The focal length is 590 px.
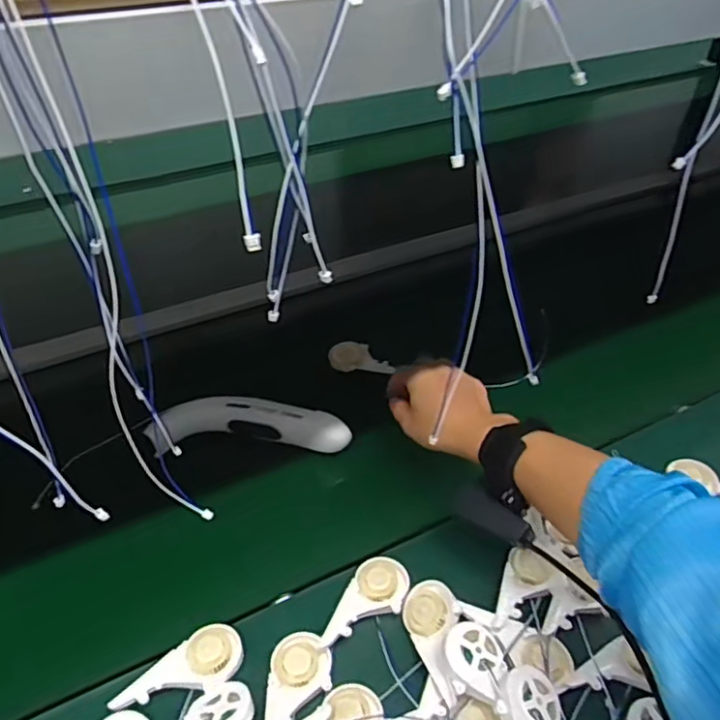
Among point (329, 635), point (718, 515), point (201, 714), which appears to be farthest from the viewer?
point (329, 635)

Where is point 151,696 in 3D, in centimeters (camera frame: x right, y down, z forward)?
(-15.0, 24.3, 42.4)

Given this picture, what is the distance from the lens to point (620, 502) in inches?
14.69

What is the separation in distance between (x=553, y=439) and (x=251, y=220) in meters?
0.34

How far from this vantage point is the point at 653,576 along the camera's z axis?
1.079 ft

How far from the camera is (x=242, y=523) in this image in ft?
2.09

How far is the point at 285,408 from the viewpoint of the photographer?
0.60m

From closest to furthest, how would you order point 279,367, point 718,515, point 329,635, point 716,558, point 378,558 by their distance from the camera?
point 716,558, point 718,515, point 329,635, point 378,558, point 279,367

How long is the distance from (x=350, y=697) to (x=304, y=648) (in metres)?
0.05

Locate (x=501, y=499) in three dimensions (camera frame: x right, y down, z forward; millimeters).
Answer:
(114, 112, 472)

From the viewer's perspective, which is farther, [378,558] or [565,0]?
[378,558]

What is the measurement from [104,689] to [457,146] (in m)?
0.44

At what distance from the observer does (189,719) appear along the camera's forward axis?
1.349 ft

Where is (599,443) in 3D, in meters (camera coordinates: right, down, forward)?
(0.369, 0.129, 0.905)

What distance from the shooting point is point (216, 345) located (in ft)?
2.34

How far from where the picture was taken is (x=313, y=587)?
1.674 feet

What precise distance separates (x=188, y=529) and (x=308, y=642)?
0.24m

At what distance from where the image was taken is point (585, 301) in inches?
32.22

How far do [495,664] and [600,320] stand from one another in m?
0.54

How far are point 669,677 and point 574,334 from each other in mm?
611

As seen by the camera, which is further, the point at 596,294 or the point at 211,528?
the point at 596,294

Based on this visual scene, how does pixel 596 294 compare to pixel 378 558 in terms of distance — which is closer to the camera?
pixel 378 558

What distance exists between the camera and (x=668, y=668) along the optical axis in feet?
1.00
